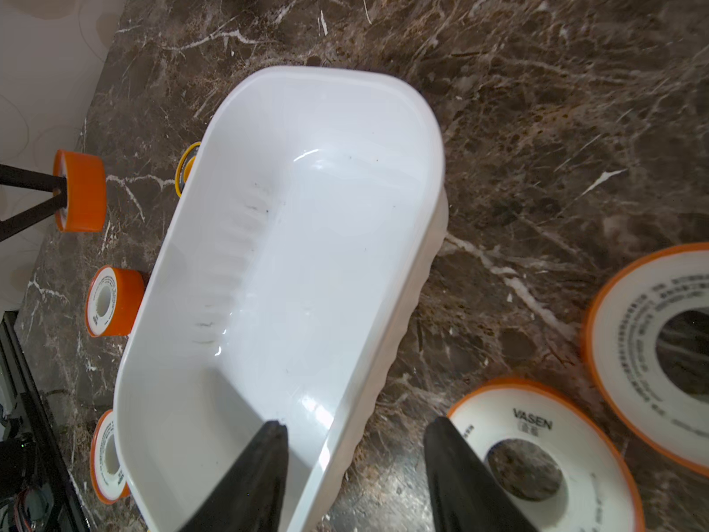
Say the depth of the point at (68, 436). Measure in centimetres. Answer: Approximately 36.6cm
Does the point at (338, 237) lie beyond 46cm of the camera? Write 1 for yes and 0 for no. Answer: 0
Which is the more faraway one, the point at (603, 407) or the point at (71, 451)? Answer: The point at (71, 451)
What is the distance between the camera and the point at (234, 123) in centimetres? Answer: Approximately 20.1cm
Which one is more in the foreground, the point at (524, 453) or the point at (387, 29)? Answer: The point at (524, 453)
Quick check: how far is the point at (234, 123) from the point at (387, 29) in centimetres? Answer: Approximately 12.8cm
